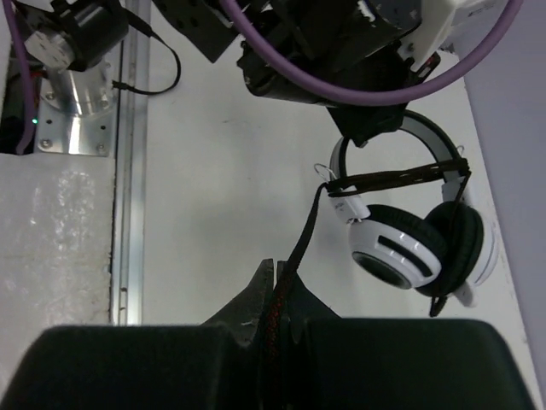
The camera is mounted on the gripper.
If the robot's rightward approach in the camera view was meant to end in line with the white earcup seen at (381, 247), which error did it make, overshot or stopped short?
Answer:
Stopped short.
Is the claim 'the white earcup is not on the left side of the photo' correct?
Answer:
Yes.
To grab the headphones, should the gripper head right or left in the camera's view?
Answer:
Right.
